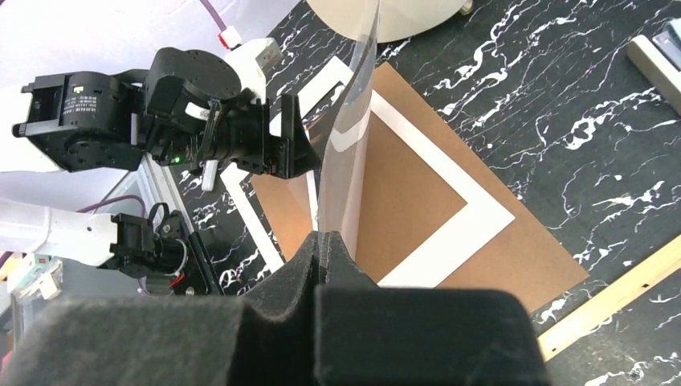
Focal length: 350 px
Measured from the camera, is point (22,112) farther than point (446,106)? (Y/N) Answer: N
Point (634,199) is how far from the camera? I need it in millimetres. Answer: 355
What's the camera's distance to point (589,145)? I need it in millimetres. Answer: 388
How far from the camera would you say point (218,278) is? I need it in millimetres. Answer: 581
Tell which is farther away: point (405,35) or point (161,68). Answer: point (405,35)
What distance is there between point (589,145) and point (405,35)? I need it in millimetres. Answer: 295
